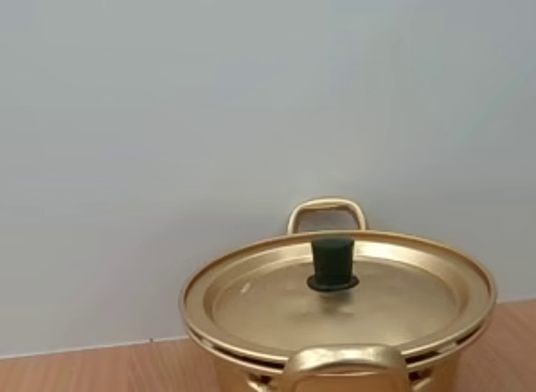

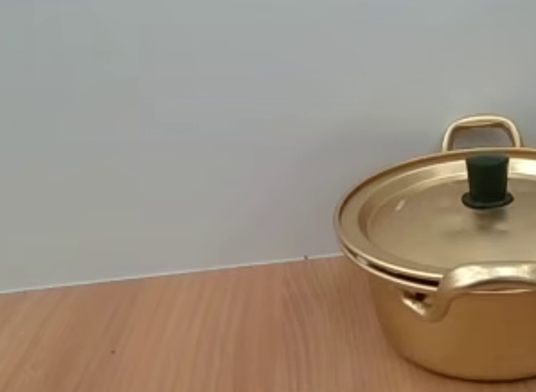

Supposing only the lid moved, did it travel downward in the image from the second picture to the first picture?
Yes

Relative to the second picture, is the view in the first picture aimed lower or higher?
Higher

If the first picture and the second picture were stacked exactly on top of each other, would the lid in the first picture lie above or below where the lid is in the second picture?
Below

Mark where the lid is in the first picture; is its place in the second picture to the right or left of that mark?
Right

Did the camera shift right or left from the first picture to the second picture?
Left

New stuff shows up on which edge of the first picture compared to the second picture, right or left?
Right

